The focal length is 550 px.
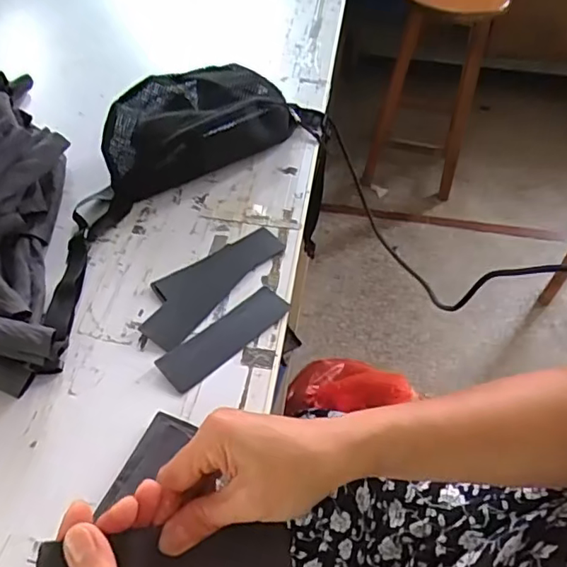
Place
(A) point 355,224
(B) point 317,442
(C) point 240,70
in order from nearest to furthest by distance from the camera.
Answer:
(B) point 317,442
(C) point 240,70
(A) point 355,224

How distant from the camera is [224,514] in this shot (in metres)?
0.321

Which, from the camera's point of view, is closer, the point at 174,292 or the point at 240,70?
the point at 174,292

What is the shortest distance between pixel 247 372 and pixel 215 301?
96mm

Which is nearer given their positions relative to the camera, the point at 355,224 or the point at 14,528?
the point at 14,528

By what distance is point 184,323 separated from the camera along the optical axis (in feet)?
1.891

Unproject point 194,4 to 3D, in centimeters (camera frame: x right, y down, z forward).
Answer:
(-18.0, -56.6, 112.2)

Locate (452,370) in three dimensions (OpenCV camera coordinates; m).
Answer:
(0.453, 0.234, 1.478)

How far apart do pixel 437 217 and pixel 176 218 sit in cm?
133.5

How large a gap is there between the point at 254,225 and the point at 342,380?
0.656 meters

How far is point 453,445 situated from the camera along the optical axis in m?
0.354

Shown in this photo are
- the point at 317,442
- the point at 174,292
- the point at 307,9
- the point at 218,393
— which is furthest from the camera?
the point at 307,9

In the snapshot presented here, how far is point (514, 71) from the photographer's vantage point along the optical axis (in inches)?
84.09

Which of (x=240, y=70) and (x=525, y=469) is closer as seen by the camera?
(x=525, y=469)

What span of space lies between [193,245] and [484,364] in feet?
3.654

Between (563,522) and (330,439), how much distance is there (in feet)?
0.591

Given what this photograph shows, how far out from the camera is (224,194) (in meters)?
0.703

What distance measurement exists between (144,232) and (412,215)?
131.8 centimetres

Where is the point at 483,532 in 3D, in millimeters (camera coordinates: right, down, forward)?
(182, 226, 503)

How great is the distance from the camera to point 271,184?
2.367 ft

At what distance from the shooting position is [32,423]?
503 mm

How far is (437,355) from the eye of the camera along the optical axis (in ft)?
4.905

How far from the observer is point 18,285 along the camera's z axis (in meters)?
0.592
